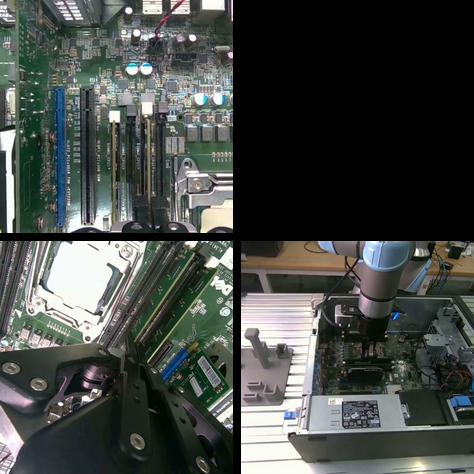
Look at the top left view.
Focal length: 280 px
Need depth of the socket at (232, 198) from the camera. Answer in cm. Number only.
18.2
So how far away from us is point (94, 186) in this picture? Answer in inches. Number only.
7.5
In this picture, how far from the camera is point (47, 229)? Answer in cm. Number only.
15.9
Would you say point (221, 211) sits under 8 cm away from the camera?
No
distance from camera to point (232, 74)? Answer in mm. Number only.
185
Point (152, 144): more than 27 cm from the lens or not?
No
